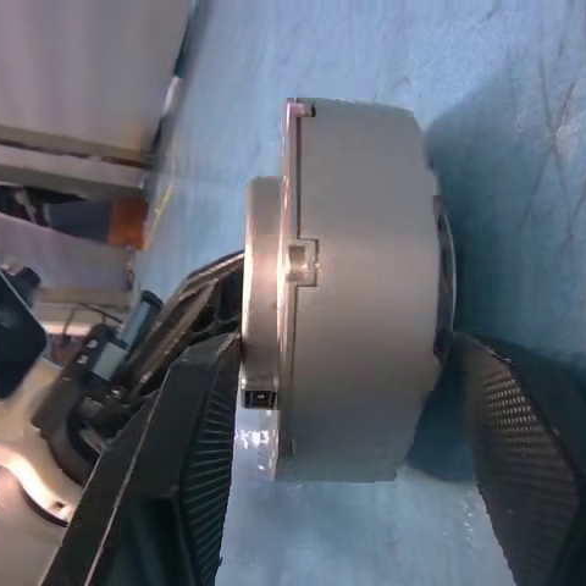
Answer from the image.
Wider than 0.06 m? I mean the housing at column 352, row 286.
no

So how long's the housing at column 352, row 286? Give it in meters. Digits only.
0.084

